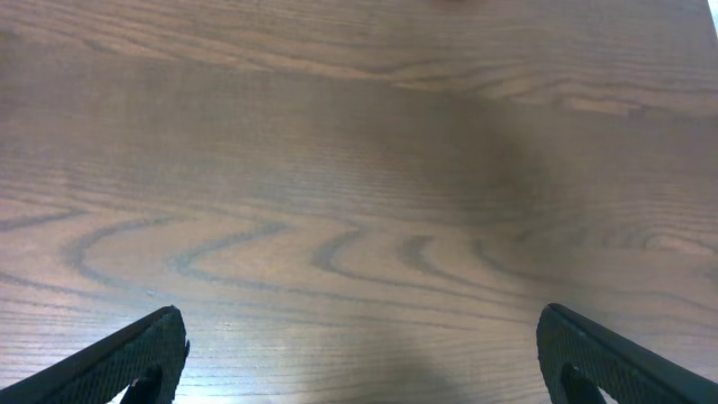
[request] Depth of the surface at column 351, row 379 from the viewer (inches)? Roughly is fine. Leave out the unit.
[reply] 14
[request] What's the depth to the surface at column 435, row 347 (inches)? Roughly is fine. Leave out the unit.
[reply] 14
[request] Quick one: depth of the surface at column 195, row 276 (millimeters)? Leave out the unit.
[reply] 351
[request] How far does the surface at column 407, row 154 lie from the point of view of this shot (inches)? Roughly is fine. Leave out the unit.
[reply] 16
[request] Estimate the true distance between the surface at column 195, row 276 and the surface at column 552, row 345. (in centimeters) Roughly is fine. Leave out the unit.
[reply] 33
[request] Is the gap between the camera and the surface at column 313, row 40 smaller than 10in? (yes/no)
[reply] No
